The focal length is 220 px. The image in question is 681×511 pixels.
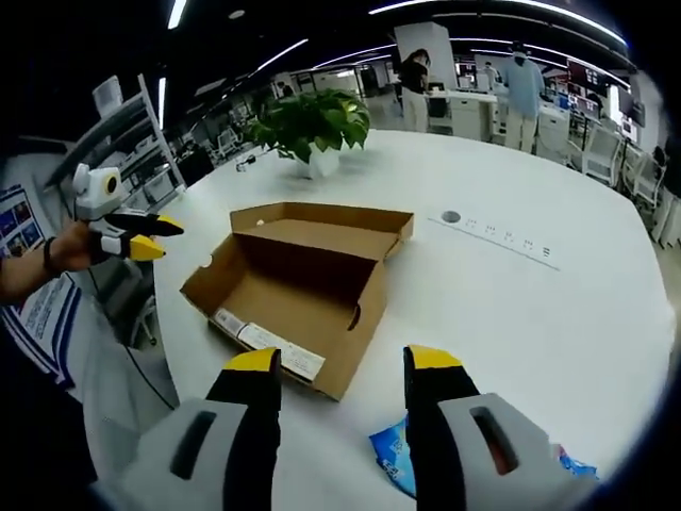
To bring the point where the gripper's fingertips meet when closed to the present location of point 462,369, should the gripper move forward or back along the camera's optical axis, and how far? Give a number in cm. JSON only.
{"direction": "back", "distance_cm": 5.3}

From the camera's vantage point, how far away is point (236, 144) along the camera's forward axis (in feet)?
14.515

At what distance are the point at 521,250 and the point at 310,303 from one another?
1.235 ft

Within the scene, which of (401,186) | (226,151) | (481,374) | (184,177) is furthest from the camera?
(226,151)

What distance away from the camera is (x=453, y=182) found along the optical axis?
1.651 feet

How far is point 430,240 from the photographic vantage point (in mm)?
380

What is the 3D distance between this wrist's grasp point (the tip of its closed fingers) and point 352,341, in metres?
0.095

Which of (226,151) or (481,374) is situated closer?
(481,374)

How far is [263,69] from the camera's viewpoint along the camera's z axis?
431.1cm

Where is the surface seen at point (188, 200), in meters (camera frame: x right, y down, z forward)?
(-0.886, -0.297, 1.056)

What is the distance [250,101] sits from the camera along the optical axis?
15.403ft

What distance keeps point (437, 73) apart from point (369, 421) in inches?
227.61

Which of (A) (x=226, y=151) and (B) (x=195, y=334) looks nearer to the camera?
(B) (x=195, y=334)

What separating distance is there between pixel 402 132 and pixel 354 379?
3.382 feet

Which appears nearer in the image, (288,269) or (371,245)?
(371,245)

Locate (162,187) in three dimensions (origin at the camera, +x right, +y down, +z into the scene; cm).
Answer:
(-180.0, -64.2, 164.5)

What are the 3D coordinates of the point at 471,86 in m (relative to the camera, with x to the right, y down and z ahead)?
(2.812, -3.570, 3.228)

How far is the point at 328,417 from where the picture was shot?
20.7 cm

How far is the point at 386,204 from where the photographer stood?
1.616 feet

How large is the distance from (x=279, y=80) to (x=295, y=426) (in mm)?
6830

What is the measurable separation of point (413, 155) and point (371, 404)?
2.333ft

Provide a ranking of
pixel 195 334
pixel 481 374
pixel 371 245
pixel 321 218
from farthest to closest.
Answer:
pixel 321 218 > pixel 195 334 > pixel 371 245 > pixel 481 374

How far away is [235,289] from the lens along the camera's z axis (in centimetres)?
39.9

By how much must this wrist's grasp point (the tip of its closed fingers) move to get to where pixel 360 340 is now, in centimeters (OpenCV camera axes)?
(0.9, 4.3, 10.7)

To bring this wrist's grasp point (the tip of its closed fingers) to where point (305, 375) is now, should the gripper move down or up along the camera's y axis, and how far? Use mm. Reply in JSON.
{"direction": "down", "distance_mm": 65}

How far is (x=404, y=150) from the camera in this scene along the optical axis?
0.729m

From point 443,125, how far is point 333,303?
429.9cm
